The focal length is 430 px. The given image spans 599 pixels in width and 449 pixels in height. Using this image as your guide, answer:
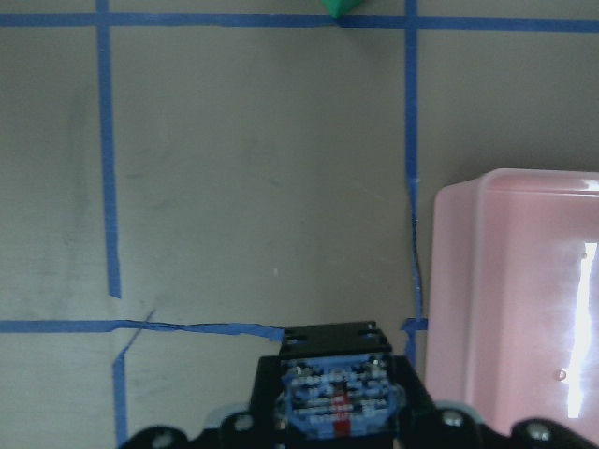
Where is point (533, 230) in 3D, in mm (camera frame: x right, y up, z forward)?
(185, -4, 346)

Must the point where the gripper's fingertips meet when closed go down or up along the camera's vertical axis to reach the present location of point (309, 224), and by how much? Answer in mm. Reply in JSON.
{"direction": "up", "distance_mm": 59}

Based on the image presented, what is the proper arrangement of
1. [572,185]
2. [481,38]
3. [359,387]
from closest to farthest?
[359,387] → [572,185] → [481,38]

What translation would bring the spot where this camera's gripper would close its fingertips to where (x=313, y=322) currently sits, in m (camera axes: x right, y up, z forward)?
(-0.002, -0.020, 0.190)

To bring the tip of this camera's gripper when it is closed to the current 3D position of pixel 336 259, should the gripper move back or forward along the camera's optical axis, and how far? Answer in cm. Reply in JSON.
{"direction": "forward", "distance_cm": 18.6}

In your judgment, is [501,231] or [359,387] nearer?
[359,387]

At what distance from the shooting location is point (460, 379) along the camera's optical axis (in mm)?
268

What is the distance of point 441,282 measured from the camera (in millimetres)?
319

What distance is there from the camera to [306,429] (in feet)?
0.405

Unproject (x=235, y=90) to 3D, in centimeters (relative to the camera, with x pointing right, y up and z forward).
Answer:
(-5.0, 10.4, 33.4)

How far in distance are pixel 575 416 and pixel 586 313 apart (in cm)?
8.8

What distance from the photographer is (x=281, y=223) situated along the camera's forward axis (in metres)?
0.344

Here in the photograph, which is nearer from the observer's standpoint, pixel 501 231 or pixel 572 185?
pixel 572 185

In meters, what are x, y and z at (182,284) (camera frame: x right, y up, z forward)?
(-0.094, -0.047, 0.346)

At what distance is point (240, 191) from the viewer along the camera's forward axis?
0.341 metres

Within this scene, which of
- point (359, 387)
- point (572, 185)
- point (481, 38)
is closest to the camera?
point (359, 387)

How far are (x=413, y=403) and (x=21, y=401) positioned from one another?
358mm

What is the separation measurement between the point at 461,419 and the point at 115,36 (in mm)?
343

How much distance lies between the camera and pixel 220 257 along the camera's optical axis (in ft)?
1.132

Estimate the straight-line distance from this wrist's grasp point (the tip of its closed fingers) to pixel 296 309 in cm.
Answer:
19.0

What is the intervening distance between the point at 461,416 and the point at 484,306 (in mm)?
261

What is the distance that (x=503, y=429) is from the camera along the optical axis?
0.359 m

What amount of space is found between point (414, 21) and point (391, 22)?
0.057ft

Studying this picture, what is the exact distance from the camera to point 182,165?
13.32 inches

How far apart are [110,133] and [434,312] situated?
0.285 meters

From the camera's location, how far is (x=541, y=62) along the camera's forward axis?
0.337 meters
